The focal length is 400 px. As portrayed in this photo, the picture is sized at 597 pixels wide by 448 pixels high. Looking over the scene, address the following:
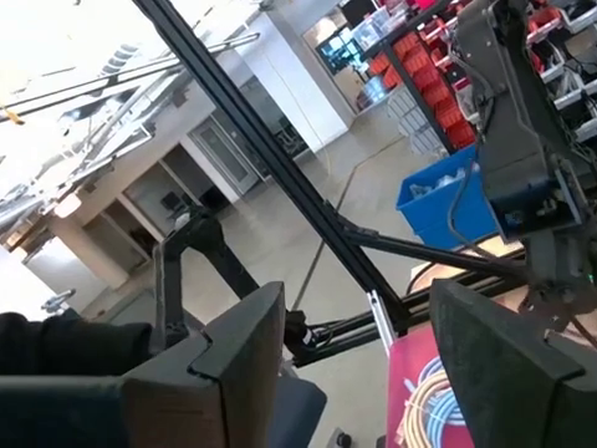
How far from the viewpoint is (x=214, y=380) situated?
5.7cm

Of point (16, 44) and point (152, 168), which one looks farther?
point (152, 168)

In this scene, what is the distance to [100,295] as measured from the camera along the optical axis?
534.4 cm

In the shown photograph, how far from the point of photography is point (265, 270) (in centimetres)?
430.4

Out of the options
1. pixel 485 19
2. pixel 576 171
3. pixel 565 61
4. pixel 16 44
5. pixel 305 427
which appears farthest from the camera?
pixel 16 44

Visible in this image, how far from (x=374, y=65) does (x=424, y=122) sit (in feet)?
1.741

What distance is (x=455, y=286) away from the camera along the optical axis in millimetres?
96

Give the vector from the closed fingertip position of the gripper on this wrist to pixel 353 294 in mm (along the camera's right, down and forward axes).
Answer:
(375, 475, 2675)

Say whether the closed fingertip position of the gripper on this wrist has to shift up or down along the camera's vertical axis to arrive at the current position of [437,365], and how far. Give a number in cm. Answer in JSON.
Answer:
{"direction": "down", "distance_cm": 19.2}

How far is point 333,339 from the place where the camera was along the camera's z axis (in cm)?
86.9

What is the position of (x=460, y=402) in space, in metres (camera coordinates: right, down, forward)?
(0.036, 0.040, 0.086)

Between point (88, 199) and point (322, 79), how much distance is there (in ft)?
11.825

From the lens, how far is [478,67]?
42.6cm

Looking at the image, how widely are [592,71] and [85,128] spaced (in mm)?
5192

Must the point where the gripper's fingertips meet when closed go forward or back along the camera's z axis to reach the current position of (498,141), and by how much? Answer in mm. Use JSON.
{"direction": "forward", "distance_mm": 288}

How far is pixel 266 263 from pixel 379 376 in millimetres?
2631

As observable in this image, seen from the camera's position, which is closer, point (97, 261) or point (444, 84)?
point (444, 84)

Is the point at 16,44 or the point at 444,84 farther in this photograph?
the point at 16,44

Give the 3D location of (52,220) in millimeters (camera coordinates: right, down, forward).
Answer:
(-3176, -37, 5289)

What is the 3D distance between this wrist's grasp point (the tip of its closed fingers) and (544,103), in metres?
0.481

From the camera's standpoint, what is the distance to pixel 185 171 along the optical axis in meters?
5.826

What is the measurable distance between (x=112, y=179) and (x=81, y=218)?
653 millimetres

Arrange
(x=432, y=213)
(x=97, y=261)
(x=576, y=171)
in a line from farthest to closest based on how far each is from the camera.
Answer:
(x=97, y=261), (x=432, y=213), (x=576, y=171)

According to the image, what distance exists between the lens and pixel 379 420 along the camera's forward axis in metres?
1.746

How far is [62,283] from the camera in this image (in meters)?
5.141

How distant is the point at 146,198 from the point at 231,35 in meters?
2.501

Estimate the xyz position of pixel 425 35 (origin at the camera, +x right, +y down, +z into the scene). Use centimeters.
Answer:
(79.5, -117.1, 244.1)
